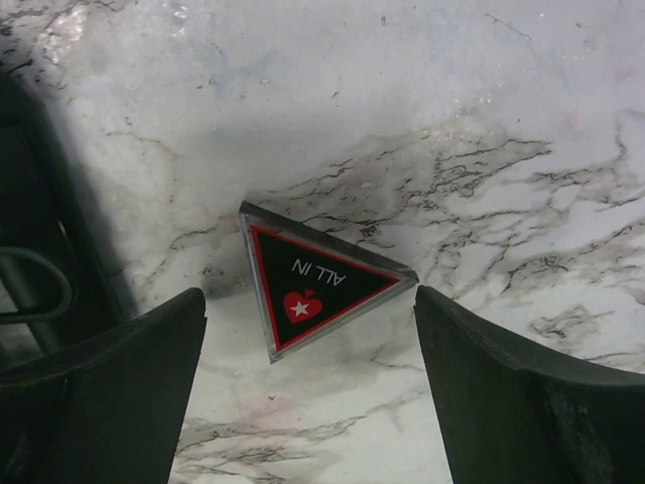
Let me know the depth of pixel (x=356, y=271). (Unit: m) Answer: 0.146 metres.
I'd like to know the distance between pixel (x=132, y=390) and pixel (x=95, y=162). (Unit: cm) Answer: 7.6 centimetres.
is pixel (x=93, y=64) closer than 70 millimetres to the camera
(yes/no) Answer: No.
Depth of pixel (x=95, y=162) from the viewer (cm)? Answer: 12.7 centimetres.
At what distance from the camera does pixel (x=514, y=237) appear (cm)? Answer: 15.0 centimetres.
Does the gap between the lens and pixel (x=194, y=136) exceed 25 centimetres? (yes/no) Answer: No.
